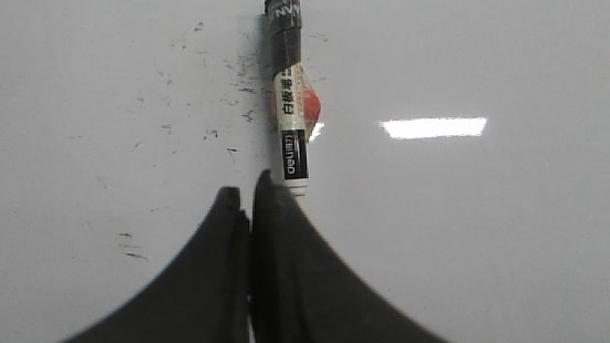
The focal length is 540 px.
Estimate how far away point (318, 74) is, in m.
0.34
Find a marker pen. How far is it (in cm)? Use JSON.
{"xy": [283, 7], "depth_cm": 31.2}
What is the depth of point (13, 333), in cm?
31.8
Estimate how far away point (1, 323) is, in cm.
31.9
